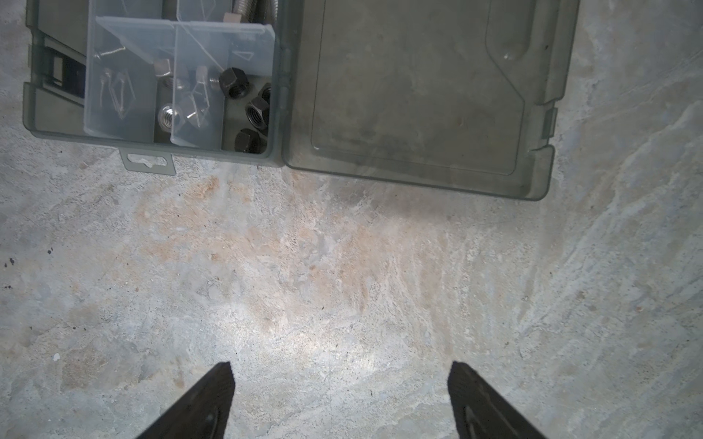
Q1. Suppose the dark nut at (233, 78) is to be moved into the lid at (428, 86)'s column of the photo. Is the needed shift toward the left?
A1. no

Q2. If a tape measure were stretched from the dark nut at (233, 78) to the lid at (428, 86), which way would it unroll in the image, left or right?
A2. right

